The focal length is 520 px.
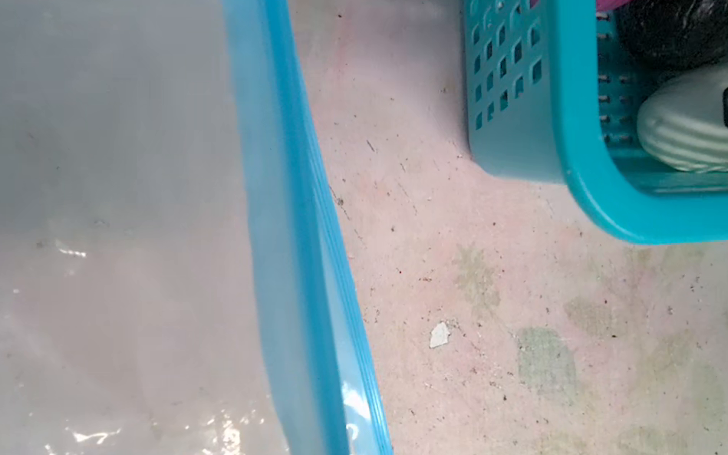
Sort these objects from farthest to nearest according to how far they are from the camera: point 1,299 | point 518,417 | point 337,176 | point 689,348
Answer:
point 689,348 → point 518,417 → point 337,176 → point 1,299

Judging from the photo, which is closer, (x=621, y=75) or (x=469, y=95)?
(x=469, y=95)

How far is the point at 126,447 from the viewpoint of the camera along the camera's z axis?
19.0 centimetres

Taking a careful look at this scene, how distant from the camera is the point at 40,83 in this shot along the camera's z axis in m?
0.19

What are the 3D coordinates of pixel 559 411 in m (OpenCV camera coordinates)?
(0.104, 0.092, 0.260)

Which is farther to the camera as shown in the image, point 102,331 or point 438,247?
point 438,247

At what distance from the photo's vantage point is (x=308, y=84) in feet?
0.74

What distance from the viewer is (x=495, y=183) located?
254 millimetres

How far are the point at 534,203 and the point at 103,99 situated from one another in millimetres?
192

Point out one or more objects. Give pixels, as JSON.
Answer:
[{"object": "zipper", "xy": [289, 189]}]

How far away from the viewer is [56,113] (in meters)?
0.19

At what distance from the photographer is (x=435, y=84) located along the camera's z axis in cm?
24.7

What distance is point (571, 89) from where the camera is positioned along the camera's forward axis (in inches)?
6.24

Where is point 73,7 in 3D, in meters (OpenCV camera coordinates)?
(-0.103, -0.070, 0.199)

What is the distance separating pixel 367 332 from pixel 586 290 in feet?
0.41

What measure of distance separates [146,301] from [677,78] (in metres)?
0.25

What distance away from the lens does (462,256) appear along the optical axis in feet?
0.81

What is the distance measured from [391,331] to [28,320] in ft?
0.47
